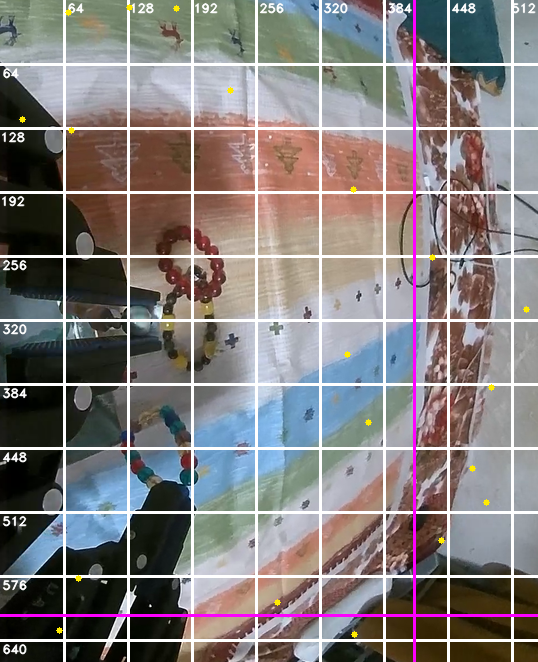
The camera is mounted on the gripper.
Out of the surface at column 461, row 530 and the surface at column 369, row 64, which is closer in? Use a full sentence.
Checking the surface at column 461, row 530 against the surface at column 369, row 64, the one with less depth is the surface at column 369, row 64.
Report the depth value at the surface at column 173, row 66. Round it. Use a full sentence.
From the look of it, the surface at column 173, row 66 is 0.24m from the camera.
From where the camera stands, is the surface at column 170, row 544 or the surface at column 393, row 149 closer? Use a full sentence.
In this photo, of the surface at column 170, row 544 and the surface at column 393, row 149, the one closer to the camera is the surface at column 170, row 544.
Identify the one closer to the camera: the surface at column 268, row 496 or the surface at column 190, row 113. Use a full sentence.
When the surface at column 268, row 496 and the surface at column 190, row 113 are compared by distance to the camera, the closer is the surface at column 190, row 113.
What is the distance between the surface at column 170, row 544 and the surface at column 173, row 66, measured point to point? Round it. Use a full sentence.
The surface at column 170, row 544 and the surface at column 173, row 66 are 0.37m apart.
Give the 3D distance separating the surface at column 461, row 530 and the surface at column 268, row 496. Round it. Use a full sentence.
The estimated distance from the surface at column 268, row 496 to the surface at column 461, row 530 is 1.08m.
